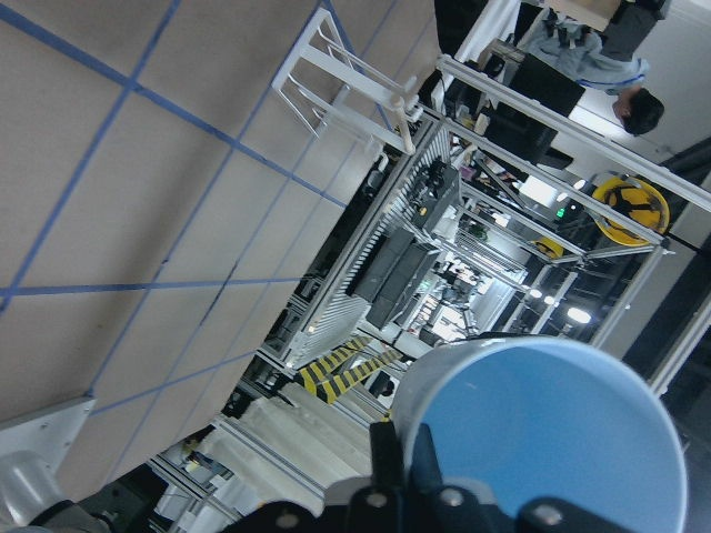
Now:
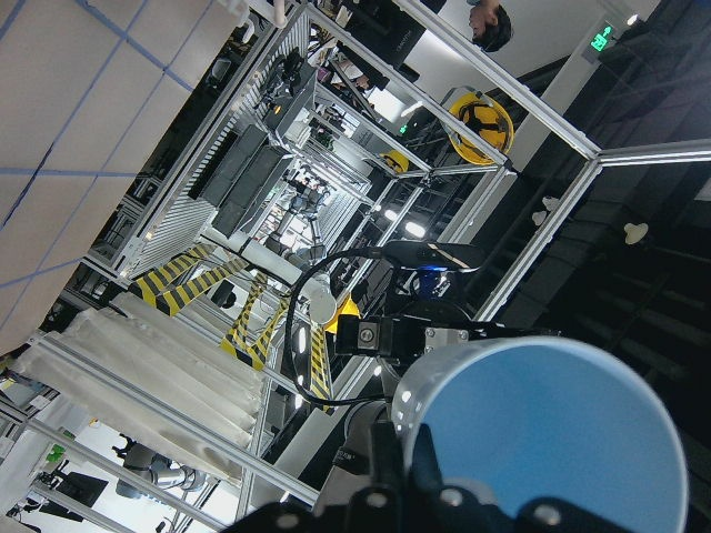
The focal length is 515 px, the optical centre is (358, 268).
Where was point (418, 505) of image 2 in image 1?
on the gripper
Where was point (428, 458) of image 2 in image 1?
on the gripper
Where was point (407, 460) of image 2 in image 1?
on the gripper
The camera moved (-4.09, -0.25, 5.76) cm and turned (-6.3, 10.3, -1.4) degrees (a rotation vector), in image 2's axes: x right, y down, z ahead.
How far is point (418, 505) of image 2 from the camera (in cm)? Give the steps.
Same point in image 1: it moves with the camera, so can't triangulate
Depth ≈ 12.2 cm
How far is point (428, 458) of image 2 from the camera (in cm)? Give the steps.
Same point in image 1: it moves with the camera, so can't triangulate
Depth ≈ 13.4 cm
